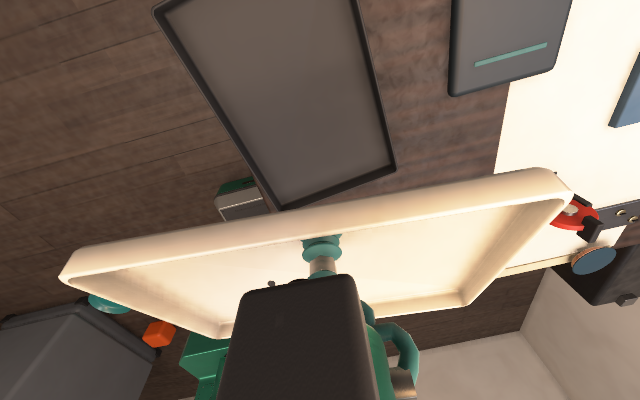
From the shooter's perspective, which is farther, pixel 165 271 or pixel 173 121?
pixel 173 121

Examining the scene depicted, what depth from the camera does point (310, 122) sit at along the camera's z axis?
55.2 centimetres

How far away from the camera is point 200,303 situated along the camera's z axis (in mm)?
202

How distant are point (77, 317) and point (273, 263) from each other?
103.20 inches

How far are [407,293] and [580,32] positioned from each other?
0.671 meters

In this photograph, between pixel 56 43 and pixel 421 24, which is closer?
pixel 421 24

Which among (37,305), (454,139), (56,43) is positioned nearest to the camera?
(454,139)

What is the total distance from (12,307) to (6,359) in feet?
1.692

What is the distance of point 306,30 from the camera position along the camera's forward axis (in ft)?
1.494

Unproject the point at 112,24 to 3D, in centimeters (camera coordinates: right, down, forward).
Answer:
(-86.4, -73.0, 102.8)

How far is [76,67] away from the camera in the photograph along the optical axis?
110.2 centimetres

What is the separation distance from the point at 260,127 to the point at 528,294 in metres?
3.142

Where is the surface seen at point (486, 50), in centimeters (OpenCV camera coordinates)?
(32.4, -29.1, 48.1)

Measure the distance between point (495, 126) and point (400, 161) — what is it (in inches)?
9.28

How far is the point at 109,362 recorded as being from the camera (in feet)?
6.581

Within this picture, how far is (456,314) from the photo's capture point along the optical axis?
258.1 centimetres

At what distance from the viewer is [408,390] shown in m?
0.072

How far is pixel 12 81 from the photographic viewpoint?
3.649 ft

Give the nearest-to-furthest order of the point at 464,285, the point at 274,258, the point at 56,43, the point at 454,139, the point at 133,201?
the point at 274,258, the point at 464,285, the point at 454,139, the point at 56,43, the point at 133,201

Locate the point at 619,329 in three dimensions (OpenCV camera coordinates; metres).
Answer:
(2.097, 0.907, 1.730)

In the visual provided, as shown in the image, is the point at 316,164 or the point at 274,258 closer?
the point at 274,258

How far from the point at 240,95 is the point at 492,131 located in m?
0.596

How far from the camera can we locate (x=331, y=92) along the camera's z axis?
52.0 centimetres
